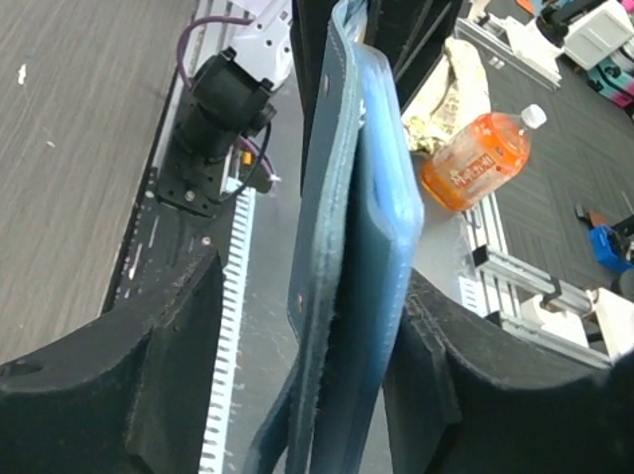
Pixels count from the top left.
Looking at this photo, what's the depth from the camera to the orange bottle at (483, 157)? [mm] 837 mm
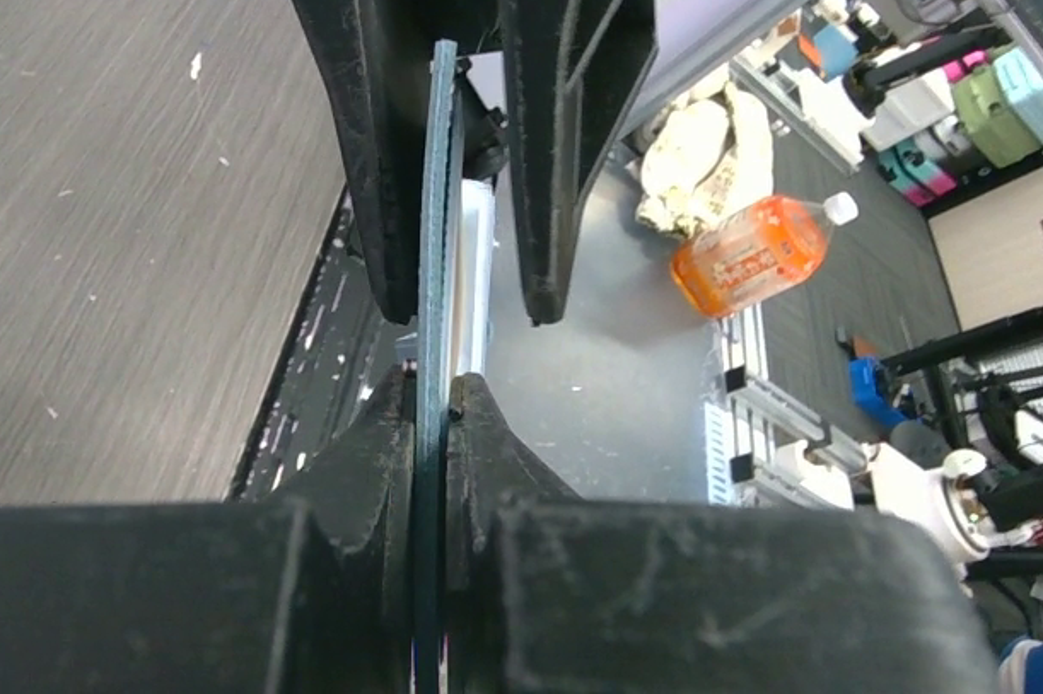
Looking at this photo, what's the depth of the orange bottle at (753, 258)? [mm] 812 mm
